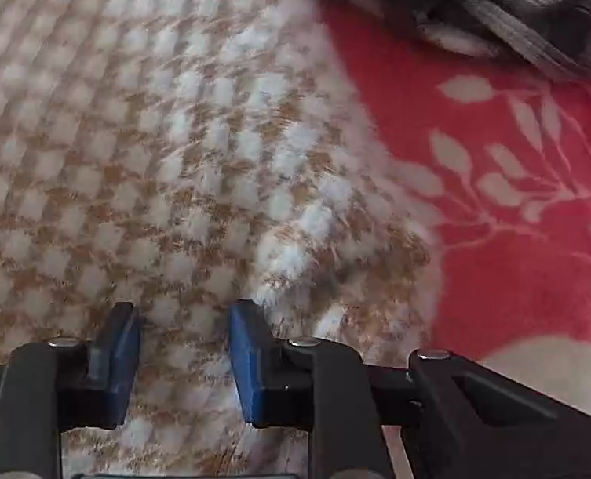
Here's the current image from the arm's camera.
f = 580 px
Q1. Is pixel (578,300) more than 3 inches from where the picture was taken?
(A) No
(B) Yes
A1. B

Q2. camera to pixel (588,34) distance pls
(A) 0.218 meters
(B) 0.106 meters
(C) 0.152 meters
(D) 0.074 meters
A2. A

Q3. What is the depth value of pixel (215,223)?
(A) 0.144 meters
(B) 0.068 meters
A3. A

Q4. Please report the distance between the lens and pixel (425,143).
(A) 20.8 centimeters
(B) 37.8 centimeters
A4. A

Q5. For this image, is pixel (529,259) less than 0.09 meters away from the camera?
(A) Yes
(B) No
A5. B

